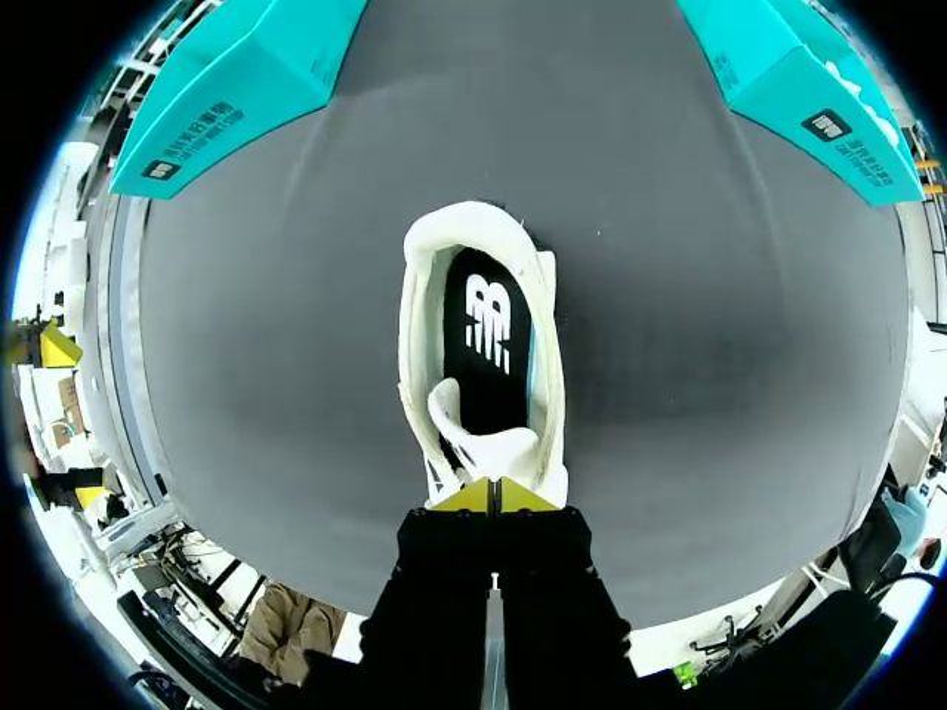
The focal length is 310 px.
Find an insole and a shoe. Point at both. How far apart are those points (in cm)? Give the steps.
Insole: pixel (489, 324), depth ≈ 18.6 cm
Shoe: pixel (452, 311), depth ≈ 18.9 cm
Offset across the image ≈ 2.5 cm
Depth offset = 18.9 − 18.6 = 0.3 cm
Distance = √(offset across the image² + depth offset²) = √(2.5² + 0.3²) = 2.5 cm
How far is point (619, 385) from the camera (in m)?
0.228
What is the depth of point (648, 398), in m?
0.228
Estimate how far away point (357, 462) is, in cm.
26.0
